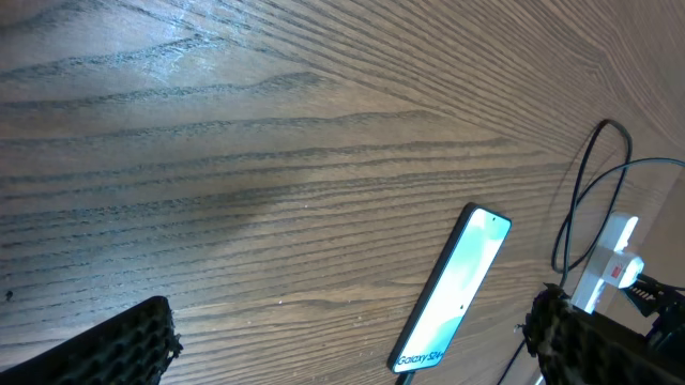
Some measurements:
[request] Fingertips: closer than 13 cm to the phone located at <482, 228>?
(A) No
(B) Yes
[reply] (A)
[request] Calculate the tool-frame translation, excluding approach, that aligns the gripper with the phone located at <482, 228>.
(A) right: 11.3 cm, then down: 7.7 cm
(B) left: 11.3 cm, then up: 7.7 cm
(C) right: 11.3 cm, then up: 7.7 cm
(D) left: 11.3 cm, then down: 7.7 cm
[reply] (A)
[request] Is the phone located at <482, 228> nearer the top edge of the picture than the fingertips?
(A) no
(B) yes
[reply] (B)
